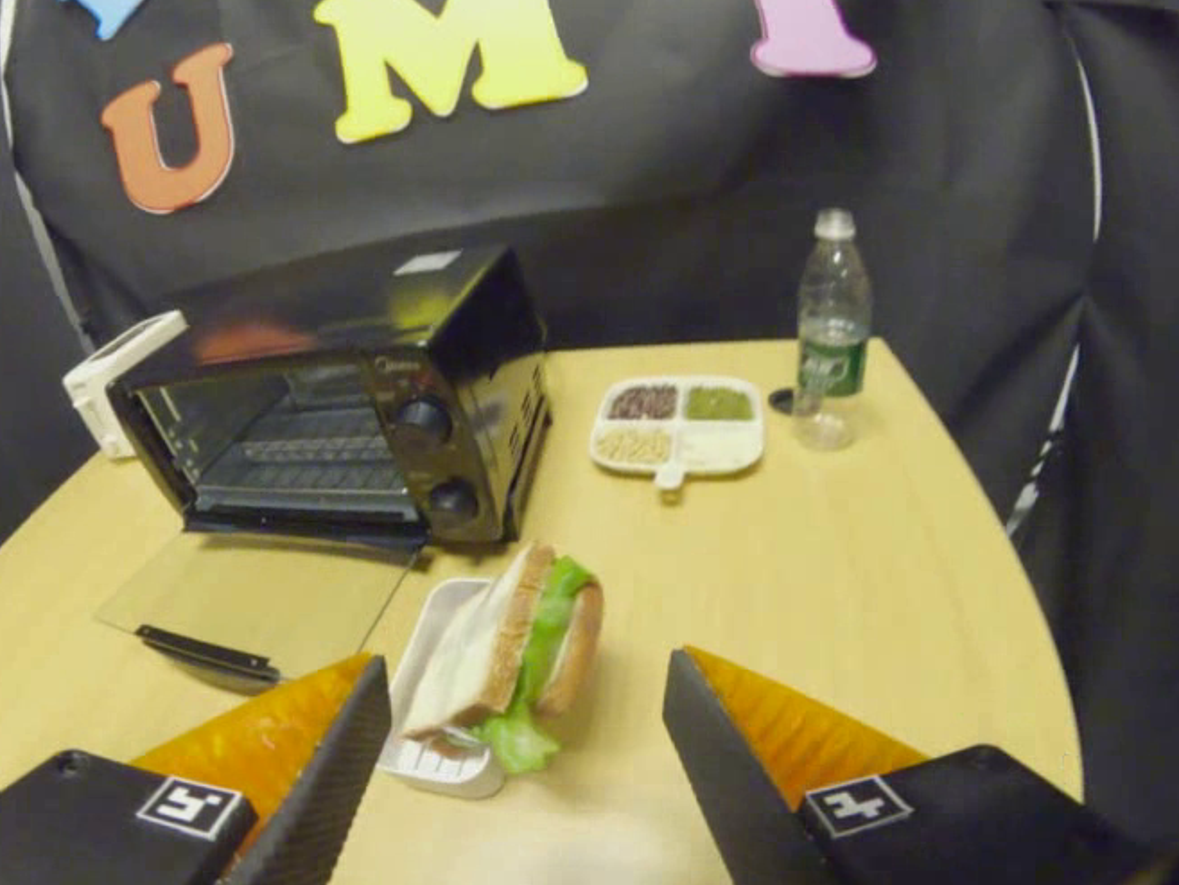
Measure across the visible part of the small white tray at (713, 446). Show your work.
Actual size ≈ 16.4 cm
Edges: (591, 433), (763, 433)
Apparent size = 763 - 591 = 172 px
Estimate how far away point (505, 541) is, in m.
0.440
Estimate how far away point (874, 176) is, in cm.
54.5
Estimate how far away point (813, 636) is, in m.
0.307
